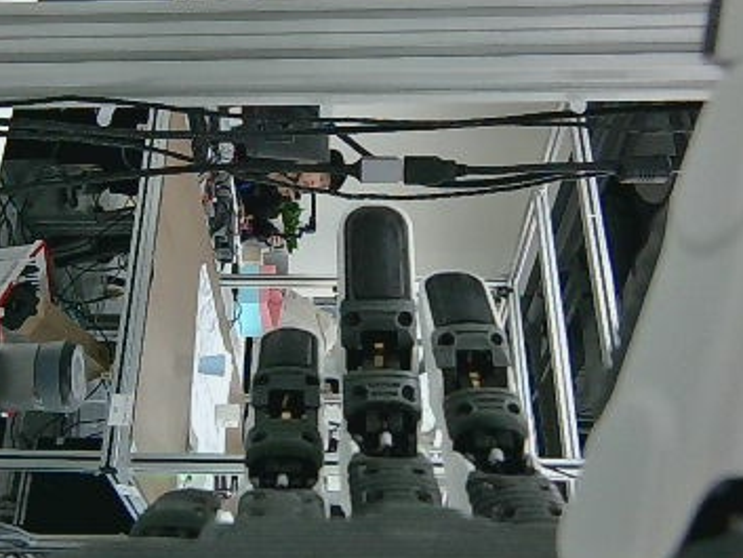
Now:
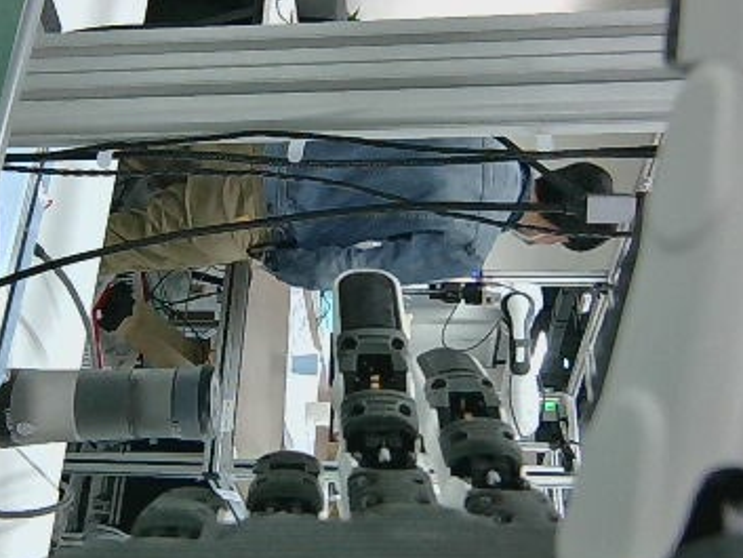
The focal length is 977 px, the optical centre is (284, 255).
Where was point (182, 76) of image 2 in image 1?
[0, 44]
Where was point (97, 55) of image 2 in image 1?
out of view
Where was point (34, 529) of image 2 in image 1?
out of view
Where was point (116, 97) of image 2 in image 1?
out of view
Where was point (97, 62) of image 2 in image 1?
out of view
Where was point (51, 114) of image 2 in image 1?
out of view
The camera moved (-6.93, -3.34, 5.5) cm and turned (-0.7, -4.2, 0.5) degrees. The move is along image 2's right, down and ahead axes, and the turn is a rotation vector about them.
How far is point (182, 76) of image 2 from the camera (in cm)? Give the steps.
In image 1: (0, 44)
Lens distortion: small
Without the rotation = (0, 44) rotated by (0.7, 4.2, -0.5) degrees = (74, 38)
Disparity in x = 74 − 182 = -108 px
Pixels from centre = 74 − 284 = -210 px
Depth = (focal length × move right − pixels from centre × move ahead) ÷ disparity = (977 × (-6.93) − (-210) × 5.5) ÷ (-108) = (-6770.61 − (-1155)) ÷ (-108) = -5615.61 ÷ (-108) = 52.0 cm
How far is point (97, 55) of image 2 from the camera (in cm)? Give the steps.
In image 1: out of view, so can't triangulate
Estimated depth ≈ 53.8 cm
